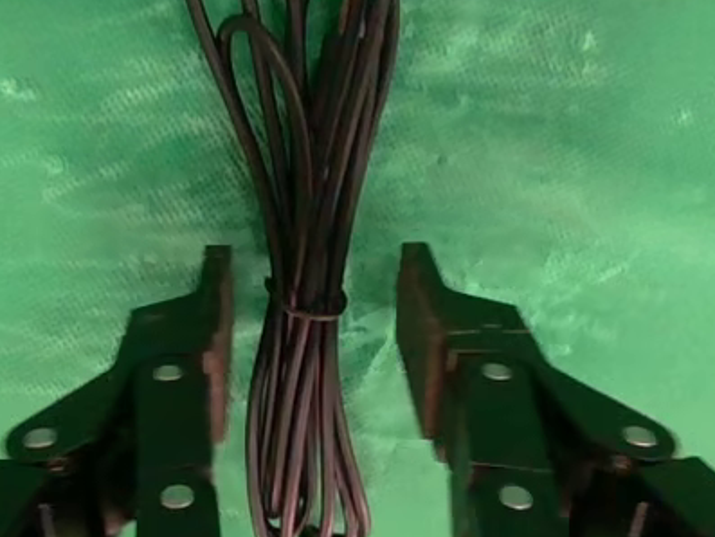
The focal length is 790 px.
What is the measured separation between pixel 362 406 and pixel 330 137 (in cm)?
6.8

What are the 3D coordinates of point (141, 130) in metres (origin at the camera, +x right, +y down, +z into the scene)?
(-0.044, -0.028, 0.156)

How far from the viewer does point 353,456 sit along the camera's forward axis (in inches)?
7.34

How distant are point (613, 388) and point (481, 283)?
0.158ft

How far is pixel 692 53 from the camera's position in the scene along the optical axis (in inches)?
7.00

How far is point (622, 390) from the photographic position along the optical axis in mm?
207

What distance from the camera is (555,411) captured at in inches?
5.02

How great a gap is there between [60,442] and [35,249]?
0.062 metres

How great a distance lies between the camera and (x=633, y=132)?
0.181 metres

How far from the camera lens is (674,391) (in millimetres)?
211

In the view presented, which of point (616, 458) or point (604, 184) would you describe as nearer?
point (616, 458)

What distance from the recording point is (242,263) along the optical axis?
0.172 metres

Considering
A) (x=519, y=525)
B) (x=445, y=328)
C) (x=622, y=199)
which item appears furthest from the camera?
(x=622, y=199)

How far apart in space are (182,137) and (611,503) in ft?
0.338

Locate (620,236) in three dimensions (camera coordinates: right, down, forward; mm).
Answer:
(60, -7, 190)

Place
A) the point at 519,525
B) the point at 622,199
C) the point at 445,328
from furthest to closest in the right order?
1. the point at 622,199
2. the point at 445,328
3. the point at 519,525

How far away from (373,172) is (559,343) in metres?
0.065

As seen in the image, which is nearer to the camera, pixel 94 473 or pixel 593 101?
pixel 94 473

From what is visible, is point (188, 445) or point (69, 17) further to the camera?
point (69, 17)

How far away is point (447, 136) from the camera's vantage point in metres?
0.172

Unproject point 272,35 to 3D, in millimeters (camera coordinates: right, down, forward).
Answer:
(-17, -46, 154)

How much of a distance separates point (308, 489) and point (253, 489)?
0.014 metres

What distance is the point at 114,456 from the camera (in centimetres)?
11.8
